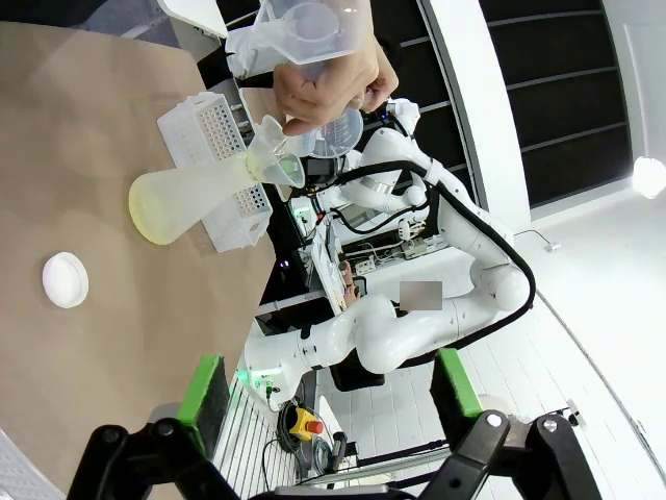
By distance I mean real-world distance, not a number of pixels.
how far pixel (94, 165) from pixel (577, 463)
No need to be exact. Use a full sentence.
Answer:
The direct distance between pixel (94, 165) and pixel (577, 463) works out to 508 mm.
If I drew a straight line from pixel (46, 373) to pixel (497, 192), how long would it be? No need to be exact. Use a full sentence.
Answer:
A string stretched from pixel (46, 373) to pixel (497, 192) would measure 4905 mm.
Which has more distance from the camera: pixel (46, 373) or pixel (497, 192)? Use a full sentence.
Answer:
Seen from the camera, of pixel (497, 192) and pixel (46, 373) the further one is pixel (497, 192).
